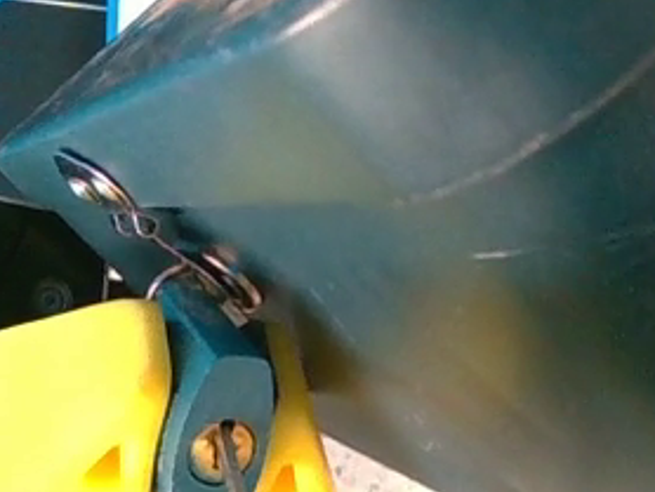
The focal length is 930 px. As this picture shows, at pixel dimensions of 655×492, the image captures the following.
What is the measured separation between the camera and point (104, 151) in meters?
0.109

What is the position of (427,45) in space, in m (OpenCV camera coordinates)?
(0.006, -0.013, 0.059)

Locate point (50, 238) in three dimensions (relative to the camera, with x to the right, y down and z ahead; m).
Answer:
(-0.062, -0.002, 0.201)

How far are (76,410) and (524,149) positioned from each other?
66 mm

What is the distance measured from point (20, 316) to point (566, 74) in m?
0.158

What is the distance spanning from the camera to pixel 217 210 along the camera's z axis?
100mm

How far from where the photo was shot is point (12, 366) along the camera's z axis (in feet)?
0.376

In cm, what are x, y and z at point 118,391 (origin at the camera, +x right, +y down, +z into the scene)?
(-2.4, 1.7, 10.6)

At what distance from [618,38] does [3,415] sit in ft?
0.276

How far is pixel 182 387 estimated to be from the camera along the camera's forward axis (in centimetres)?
10.6

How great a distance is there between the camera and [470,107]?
6.1cm

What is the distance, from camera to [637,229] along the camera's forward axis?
6.6 cm

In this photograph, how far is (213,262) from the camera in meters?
0.115

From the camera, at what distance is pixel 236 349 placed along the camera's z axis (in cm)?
10.7

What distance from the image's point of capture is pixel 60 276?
200 mm
